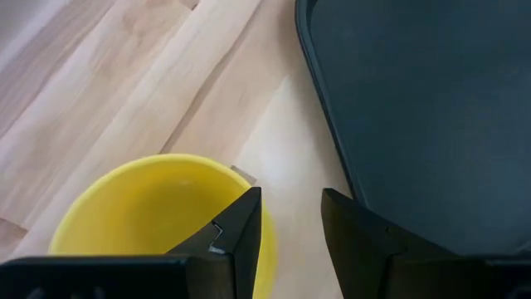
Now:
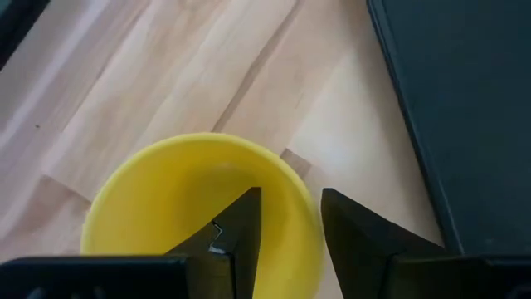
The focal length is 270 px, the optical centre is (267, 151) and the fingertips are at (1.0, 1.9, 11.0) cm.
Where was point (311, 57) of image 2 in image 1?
[254, 82]
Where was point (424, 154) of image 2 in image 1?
[348, 162]
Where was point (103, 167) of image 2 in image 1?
[40, 189]
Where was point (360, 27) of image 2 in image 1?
[295, 60]
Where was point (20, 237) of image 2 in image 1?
out of view
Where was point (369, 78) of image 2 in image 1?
[303, 102]
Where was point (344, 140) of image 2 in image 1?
[284, 156]
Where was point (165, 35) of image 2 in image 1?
[112, 57]
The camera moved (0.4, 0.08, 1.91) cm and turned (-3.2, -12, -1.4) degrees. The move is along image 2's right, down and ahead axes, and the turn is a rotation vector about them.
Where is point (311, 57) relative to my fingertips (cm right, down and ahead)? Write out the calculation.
In image 1: (254, 82)
Lens distortion: small
Without the rotation = (254, 82) rotated by (3.2, 12, 1.4) degrees = (313, 65)
Shift in y = 65 - 57 = 8 px, too small to triangulate
Estimated depth: about 20.4 cm
Right of the camera = (x - centre x) * depth / focal length = (311 - 267) * 20.4 / 270 = 3.3 cm
Down from the camera = (y - centre y) * depth / focal length = (57 - 151) * 20.4 / 270 = -7.1 cm
Offset = (right, down, depth) - fingertips = (3.3, -7.1, 20.4) - (1.0, 1.9, 11.0) = (2.3, -9.0, 9.4) cm
Between the fingers? no
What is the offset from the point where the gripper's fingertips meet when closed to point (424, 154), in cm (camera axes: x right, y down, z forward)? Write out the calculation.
In image 1: (348, 162)
Lens distortion: small
Without the rotation = (348, 162) rotated by (3.2, 12, 1.4) degrees = (415, 150)
Shift in x = 415 - 424 = -9 px, too small to triangulate
Estimated depth: about 19.1 cm
Right of the camera = (x - centre x) * depth / focal length = (424 - 267) * 19.1 / 270 = 11.1 cm
Down from the camera = (y - centre y) * depth / focal length = (154 - 151) * 19.1 / 270 = 0.2 cm
Offset = (right, down, depth) - fingertips = (11.1, 0.2, 19.1) - (1.0, 1.9, 11.0) = (10.1, -1.7, 8.1) cm
Between the fingers? no
